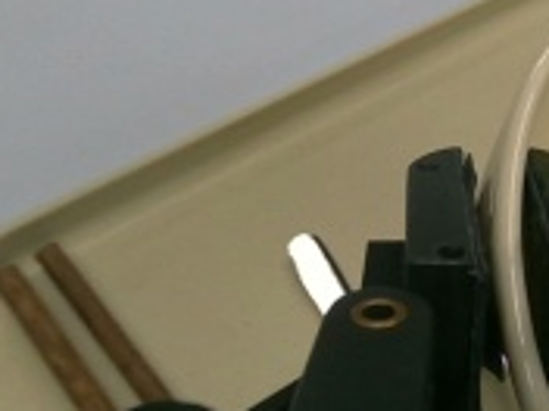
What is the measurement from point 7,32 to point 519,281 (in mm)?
221

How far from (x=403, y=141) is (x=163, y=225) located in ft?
0.26

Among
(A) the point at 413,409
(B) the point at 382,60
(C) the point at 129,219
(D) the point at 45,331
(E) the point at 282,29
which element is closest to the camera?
(A) the point at 413,409

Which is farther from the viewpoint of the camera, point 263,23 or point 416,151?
point 263,23

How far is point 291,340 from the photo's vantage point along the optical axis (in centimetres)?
18.5

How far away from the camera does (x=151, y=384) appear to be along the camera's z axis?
0.18 metres

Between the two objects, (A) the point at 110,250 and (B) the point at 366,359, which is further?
(A) the point at 110,250

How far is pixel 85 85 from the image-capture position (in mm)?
238

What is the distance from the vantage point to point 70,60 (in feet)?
0.80

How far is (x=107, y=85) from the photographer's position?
0.781 ft

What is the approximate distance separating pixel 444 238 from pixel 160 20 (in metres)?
0.20

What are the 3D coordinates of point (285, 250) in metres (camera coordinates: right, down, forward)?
(0.004, 0.013, 0.199)

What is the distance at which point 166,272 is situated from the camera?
0.20m

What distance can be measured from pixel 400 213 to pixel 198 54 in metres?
0.09

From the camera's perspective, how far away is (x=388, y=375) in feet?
0.20

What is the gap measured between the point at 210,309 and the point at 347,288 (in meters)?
0.04

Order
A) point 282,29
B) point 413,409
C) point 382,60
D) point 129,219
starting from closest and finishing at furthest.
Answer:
point 413,409 < point 129,219 < point 382,60 < point 282,29

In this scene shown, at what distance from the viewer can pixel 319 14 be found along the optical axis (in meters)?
0.25

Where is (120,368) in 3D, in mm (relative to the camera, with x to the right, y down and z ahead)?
(-36, 40, 180)

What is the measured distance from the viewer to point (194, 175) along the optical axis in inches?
8.32

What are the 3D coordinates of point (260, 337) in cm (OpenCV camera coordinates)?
(-0.3, 3.5, 18.6)

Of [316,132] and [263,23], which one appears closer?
[316,132]

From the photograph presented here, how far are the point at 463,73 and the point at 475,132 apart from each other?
0.087 ft
